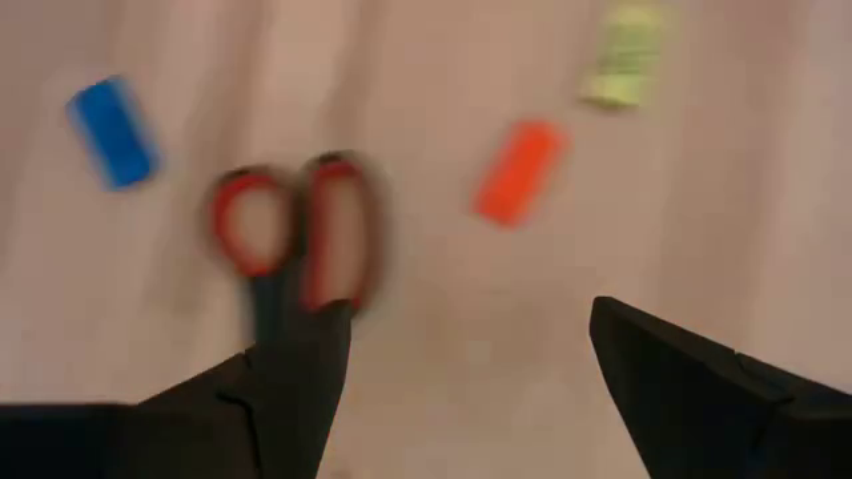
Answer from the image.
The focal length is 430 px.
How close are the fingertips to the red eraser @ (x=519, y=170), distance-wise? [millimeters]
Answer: 97 mm
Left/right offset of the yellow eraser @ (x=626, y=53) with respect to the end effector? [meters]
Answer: right: 0.078 m
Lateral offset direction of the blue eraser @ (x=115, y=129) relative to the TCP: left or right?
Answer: left
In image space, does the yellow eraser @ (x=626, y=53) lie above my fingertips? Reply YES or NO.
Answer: YES
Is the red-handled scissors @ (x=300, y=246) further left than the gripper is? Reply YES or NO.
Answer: YES
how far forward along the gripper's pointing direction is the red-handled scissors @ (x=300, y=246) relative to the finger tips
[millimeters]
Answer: 78 mm
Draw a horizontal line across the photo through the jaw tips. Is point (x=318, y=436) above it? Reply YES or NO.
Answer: NO
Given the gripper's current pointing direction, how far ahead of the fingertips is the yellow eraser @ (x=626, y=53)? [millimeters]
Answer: 113 mm
